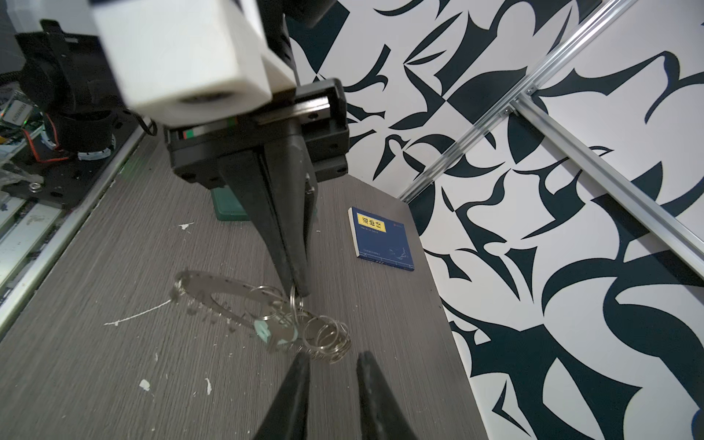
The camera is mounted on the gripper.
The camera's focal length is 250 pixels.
distance from camera to the spot at pixel (542, 239): 53.5 cm
depth order the spot at pixel (193, 163) vs the spot at pixel (527, 341) - farther: the spot at pixel (527, 341)
depth at the spot at pixel (404, 304): 55.4 cm
the spot at pixel (376, 334)-the spot at pixel (310, 171) closer to camera: the spot at pixel (310, 171)
distance from camera to the spot at pixel (343, 267): 50.6 cm
